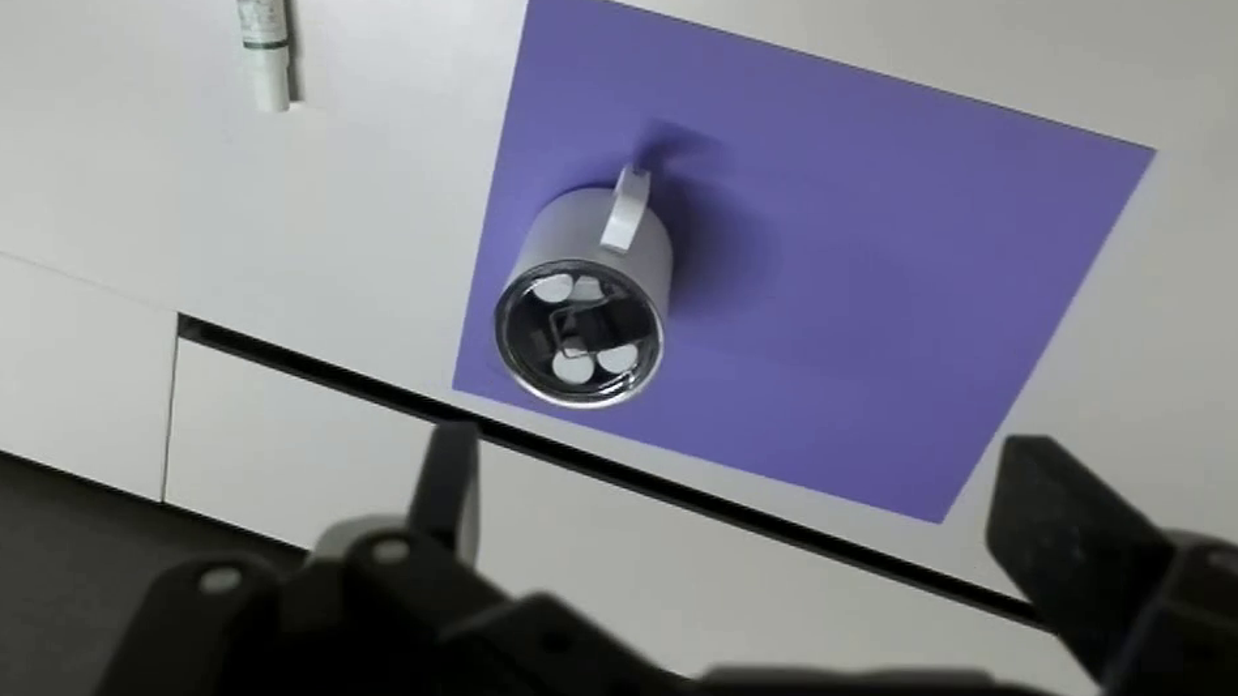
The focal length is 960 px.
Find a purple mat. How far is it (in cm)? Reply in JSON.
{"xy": [869, 270], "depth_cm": 53.5}
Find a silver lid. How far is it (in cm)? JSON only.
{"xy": [577, 334], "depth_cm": 48.2}
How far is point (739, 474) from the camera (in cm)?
62.2
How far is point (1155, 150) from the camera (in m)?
0.480
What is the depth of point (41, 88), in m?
0.556
